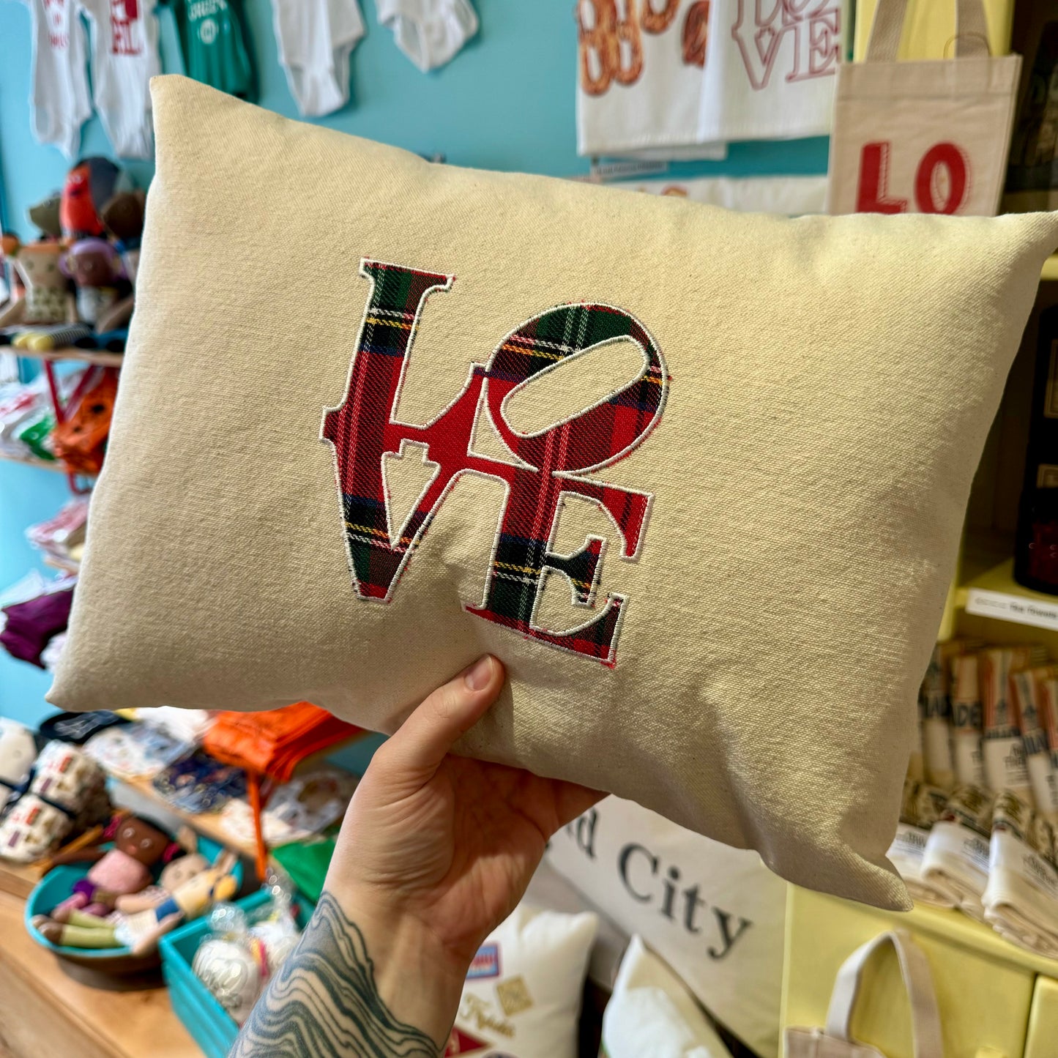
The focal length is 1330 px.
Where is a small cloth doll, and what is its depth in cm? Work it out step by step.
Pixel: (149, 907)
Edges: (52, 943), (232, 875)
Size in pixels = √((232 − 52)² + (943 − 875)²) = 192 px
Actual size ≈ 22.0 cm
Depth = focal length × actual size / size in pixels = 1330 × 22.0 / 192 = 152.4 cm
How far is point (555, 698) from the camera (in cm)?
80.7
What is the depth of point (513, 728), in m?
0.82
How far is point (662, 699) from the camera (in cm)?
78.1
